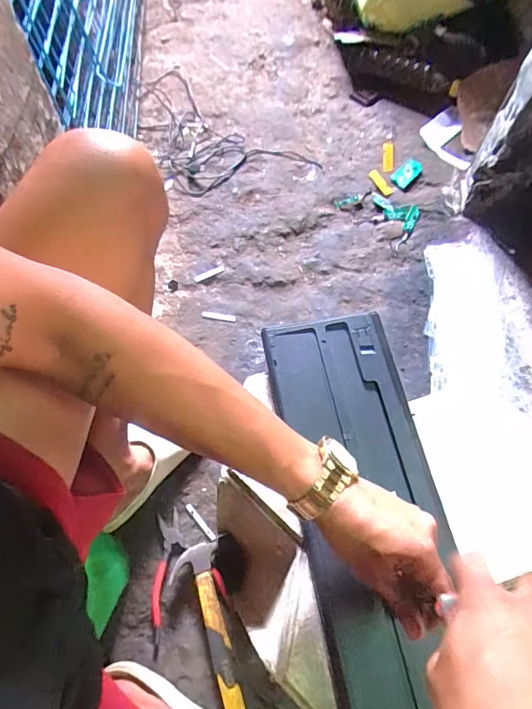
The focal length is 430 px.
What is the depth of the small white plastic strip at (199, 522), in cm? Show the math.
Edges: (185, 504), (214, 541)
Real size ≈ 7.2 cm
Size in pixels = √((214 − 185)² + (541 − 504)²) = 47 px
Depth = focal length × real size / size in pixels = 430 × 7.2 / 47 = 65.9 cm
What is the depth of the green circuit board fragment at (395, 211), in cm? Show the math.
Edges: (372, 201), (420, 215)
Real size ≈ 10.8 cm
Size in pixels = √((420 − 372)² + (215 − 201)²) = 50 px
Depth = focal length × real size / size in pixels = 430 × 10.8 / 50 = 92.9 cm
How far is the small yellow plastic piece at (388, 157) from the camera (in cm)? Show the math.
Edges: (388, 141), (388, 173)
Real size ≈ 7.4 cm
Size in pixels = 173 − 141 = 32 px
Depth = focal length × real size / size in pixels = 430 × 7.4 / 32 = 99.4 cm
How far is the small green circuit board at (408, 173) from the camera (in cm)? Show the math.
Edges: (395, 186), (419, 162)
Real size ≈ 7.8 cm
Size in pixels = √((419 − 395)² + (186 − 162)²) = 34 px
Depth = focal length × real size / size in pixels = 430 × 7.8 / 34 = 98.6 cm
